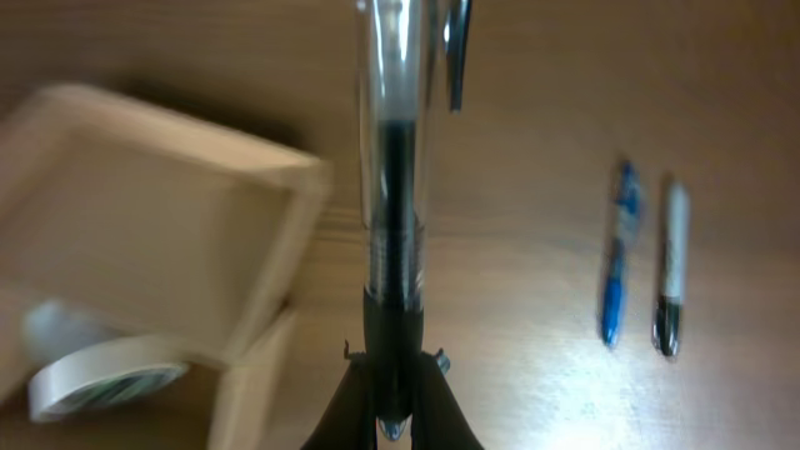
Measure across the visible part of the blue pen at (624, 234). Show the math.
Physical size ≈ 14.3 cm
Opposite edges: (611, 347), (633, 168)
Size in pixels = √((633 − 611)² + (347 − 168)²) = 180 px
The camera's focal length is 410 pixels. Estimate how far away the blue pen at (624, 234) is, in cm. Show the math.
Distance from the camera = focal length × physical size ÷ size in pixels = 410 × 14.3 ÷ 180 = 32.6 cm
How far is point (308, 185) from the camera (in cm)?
32.5
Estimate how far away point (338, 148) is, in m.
0.318
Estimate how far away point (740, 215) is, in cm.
30.2
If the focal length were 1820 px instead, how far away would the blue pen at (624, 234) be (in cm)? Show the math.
Distance from the camera = focal length × physical size ÷ size in pixels = 1820 × 14.3 ÷ 180 = 144.6 cm
